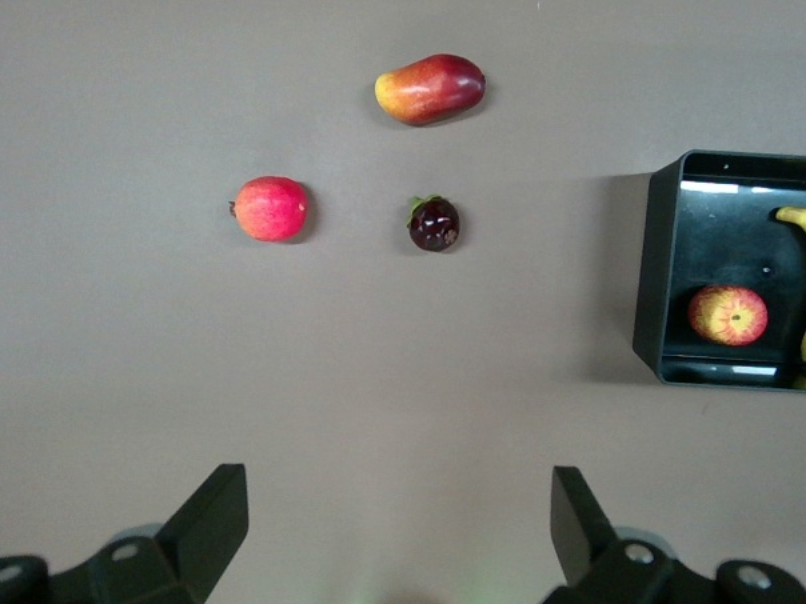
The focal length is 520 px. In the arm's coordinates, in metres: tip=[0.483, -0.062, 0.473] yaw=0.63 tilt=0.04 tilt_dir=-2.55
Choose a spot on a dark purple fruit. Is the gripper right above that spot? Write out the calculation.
Dark purple fruit: at (434, 219)
Going straight down, the gripper lands at: (437, 314)
Error right in the image ≈ 0.001 m
Error up in the image ≈ 0.113 m
Image right, in the arm's axes = (cos(yaw), sin(yaw)) = (cos(0.63), sin(0.63)) = (0.808, 0.589)
Image up, in the arm's axes = (-sin(yaw), cos(yaw)) = (-0.589, 0.808)
Move = error right × image right + error up × image up = 0.001 × (0.808, 0.589) + 0.113 × (-0.589, 0.808) = (-0.066, 0.092) m
Goal = tip + move = (0.483, -0.062) + (-0.066, 0.092) = (0.417, 0.030) m
Distance to move = √((-0.066)² + 0.092²) = 0.113 m
Lined up (within 0.02 m)? 0.113 ≥ 0.02, so no
